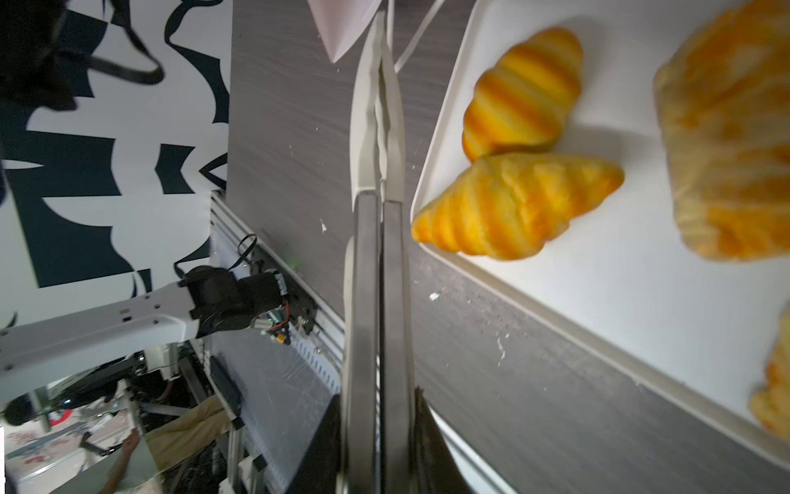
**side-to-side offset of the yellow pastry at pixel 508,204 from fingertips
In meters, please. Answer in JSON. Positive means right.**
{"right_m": 0.087}

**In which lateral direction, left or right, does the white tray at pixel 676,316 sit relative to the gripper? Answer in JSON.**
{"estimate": "right"}

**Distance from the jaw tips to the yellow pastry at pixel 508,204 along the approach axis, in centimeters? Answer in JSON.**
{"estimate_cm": 11.0}

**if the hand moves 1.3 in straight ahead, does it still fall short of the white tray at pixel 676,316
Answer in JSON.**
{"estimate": true}

